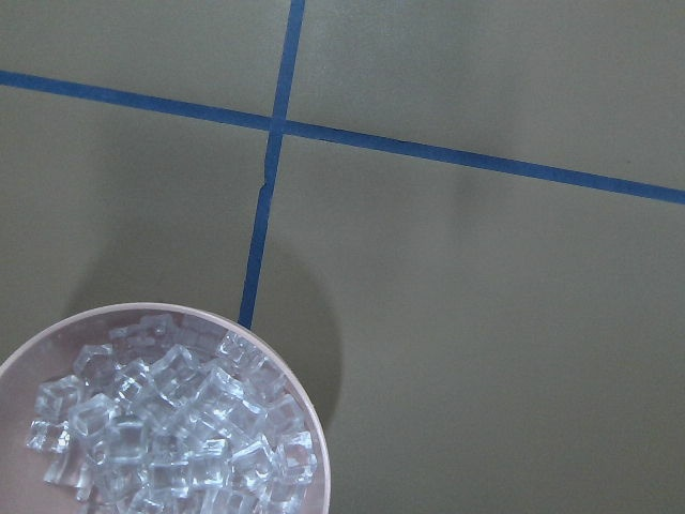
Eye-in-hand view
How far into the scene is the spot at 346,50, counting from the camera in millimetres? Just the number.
357
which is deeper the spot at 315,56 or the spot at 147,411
spot at 315,56
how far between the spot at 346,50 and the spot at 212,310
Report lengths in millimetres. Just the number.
212
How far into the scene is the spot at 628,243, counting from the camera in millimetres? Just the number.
373
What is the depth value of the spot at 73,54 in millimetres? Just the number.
350
